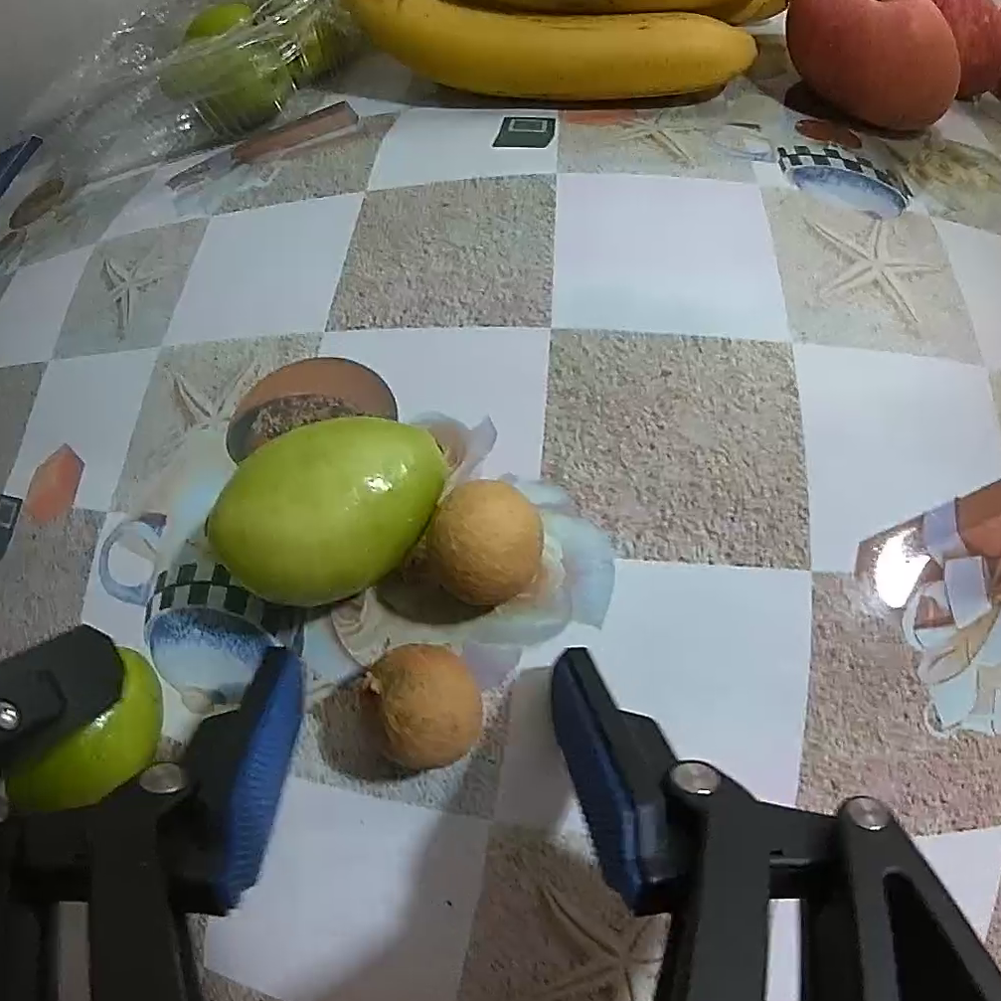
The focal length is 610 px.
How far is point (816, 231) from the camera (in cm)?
14.6
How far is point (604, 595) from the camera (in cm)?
13.2
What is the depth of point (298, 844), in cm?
13.0
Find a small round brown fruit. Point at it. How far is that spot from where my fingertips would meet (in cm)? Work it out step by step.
Where the fingertips would meet: at (426, 674), depth: about 12.9 cm
Small round brown fruit: at (426, 695), depth: about 11.4 cm
Ahead = object depth - fingertip depth = 11.4 - 12.9 = -1.5 cm
Right of the fingertips: about 0.0 cm
Down from the fingertips: about 0.0 cm
Distance = sqrt(ahead^2 + right^2 + down^2) = sqrt((-1.5)^2 + 0.0^2 + 0.0^2) = 1.5 cm
